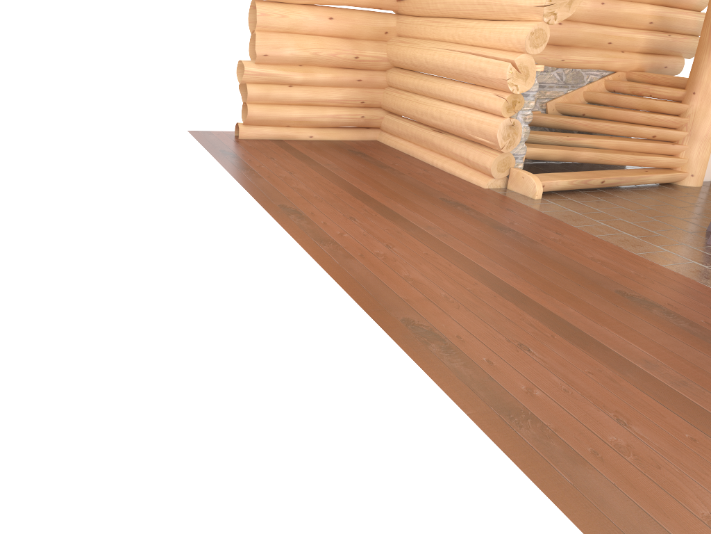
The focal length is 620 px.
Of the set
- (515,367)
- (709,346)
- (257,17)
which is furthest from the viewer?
(257,17)

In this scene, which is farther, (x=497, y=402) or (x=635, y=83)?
(x=635, y=83)

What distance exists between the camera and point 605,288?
16.1ft

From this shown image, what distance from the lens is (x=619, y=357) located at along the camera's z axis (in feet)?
12.7

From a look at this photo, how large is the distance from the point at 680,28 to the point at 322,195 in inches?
268

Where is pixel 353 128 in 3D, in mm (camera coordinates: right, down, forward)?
(-29, -2282, 10144)

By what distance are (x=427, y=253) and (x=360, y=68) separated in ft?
17.6

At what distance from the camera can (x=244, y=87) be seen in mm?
9403

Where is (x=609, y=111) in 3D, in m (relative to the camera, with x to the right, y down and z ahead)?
(3.73, -2.28, 9.04)

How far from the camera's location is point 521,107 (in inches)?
294

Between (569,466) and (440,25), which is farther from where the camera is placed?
(440,25)

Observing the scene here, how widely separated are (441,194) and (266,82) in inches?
142

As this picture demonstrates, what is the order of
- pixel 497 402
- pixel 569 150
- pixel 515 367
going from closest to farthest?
pixel 497 402, pixel 515 367, pixel 569 150

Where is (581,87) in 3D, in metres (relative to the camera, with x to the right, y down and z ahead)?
(3.45, -2.74, 9.39)

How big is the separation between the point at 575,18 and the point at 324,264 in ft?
20.4

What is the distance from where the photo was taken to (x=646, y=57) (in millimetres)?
9552

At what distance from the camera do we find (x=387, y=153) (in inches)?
366

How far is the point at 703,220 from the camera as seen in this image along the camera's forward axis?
7.17 metres

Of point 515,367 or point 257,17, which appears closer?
point 515,367

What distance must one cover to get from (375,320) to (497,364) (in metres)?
0.84

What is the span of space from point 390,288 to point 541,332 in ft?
3.68

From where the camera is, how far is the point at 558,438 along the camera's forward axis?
119 inches

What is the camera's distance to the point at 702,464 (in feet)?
9.61
